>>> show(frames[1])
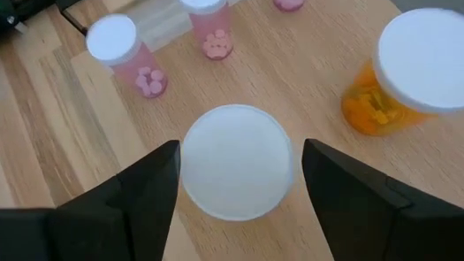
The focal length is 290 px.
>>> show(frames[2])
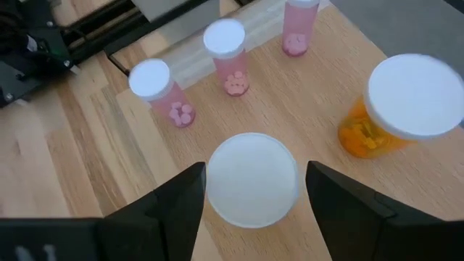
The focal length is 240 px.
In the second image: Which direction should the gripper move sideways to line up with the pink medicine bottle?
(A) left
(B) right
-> A
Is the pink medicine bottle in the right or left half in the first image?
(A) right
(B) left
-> B
